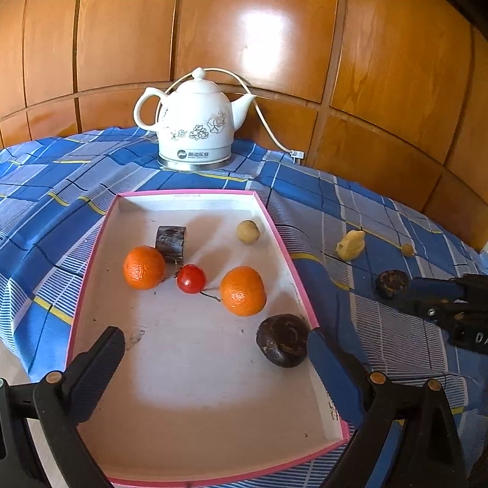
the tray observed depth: 0.141 metres
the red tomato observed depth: 0.197 metres
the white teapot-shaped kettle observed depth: 0.342 metres
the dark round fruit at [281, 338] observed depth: 0.159 metres
